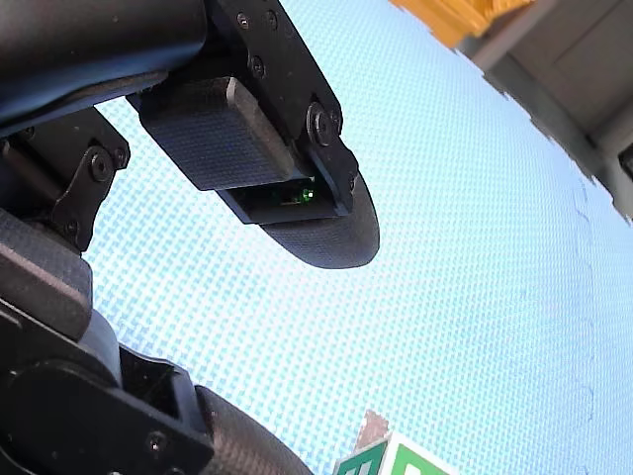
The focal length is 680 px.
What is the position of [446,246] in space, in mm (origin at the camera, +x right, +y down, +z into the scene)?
(88, -12, 347)

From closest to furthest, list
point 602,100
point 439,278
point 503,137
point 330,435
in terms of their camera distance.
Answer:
point 330,435 → point 439,278 → point 503,137 → point 602,100

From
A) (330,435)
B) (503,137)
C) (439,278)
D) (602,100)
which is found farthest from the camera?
(602,100)

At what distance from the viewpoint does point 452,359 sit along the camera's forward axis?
300mm

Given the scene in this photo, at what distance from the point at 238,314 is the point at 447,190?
0.614 feet

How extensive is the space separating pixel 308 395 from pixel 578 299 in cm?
24.4

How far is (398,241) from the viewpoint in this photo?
1.067 ft

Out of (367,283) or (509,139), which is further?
(509,139)

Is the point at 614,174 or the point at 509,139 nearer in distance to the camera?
the point at 509,139

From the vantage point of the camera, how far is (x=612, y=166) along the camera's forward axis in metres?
2.872

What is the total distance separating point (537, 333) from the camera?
0.351 metres

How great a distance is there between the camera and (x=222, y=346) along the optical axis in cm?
23.6

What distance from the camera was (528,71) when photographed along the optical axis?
2.797 meters

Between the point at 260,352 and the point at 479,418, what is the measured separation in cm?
11.4

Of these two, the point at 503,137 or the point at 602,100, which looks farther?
the point at 602,100

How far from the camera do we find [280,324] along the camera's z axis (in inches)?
10.12

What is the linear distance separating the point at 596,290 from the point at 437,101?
174 millimetres

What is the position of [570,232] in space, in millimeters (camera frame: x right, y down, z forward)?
(213, -28, 449)

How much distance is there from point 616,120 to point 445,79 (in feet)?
9.477

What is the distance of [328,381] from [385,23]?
0.303 metres

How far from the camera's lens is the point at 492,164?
43.2cm

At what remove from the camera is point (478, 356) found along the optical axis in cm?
31.1

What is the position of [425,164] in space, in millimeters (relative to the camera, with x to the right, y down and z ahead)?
(86, -62, 385)
